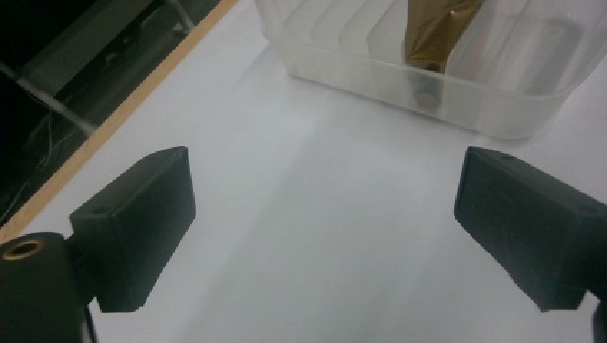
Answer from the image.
Could you work out the distance between the sheet at (x=430, y=36) and the point at (x=438, y=286)? I need it in centimeters.
Answer: 14.1 centimetres
What distance is the point at (x=378, y=63) from the camera at? I need it in centimeters.
Answer: About 20.8 centimetres.
How far is the point at (x=328, y=112) away from the point at (x=88, y=233)? I need it in centimeters.
Answer: My estimate is 22.4 centimetres.
Tell me which of the sheet at (x=430, y=36) and the point at (x=88, y=233) sits nearer to the lens.
Answer: Pretty sure it's the point at (x=88, y=233).
In the actual world, the point at (x=554, y=35) is how far from the point at (x=378, y=63)? I need it in centimeters.
Answer: It's about 15.4 centimetres.
